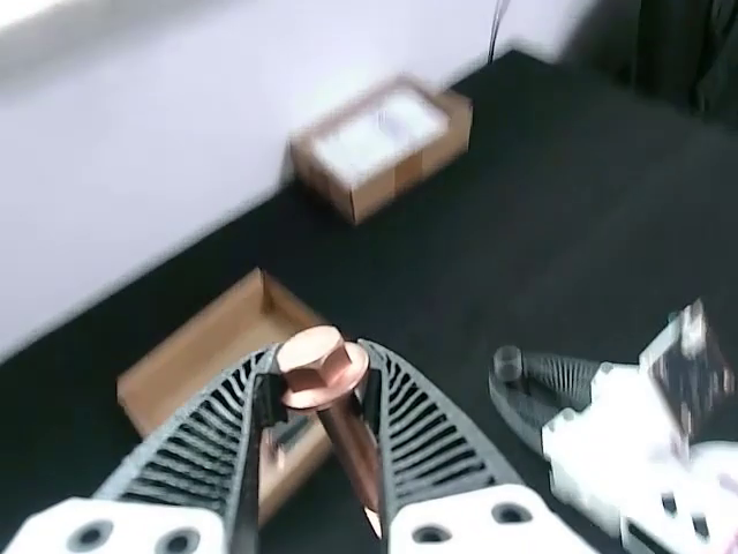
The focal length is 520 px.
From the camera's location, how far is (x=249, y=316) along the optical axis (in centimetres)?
47.7

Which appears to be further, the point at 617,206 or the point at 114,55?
the point at 617,206

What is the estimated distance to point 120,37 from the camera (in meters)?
0.416

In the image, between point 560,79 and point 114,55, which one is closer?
point 114,55

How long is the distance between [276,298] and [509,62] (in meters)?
0.527

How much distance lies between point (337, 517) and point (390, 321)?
0.569 feet

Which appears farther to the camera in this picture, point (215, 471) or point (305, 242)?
point (305, 242)

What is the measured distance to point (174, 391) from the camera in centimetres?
44.1

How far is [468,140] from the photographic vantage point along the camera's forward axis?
63.9cm

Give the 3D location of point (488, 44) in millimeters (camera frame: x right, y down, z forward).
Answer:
(186, -318, 750)

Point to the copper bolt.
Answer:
(346, 450)

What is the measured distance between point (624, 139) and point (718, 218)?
0.150 m

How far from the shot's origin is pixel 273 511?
0.385 meters

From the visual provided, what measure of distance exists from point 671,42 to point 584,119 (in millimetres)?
261

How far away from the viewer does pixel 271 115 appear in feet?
1.843

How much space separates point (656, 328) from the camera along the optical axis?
1.552 ft

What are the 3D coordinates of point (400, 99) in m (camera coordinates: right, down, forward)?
(0.053, -0.208, 0.651)

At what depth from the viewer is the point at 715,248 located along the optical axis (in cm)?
53.1
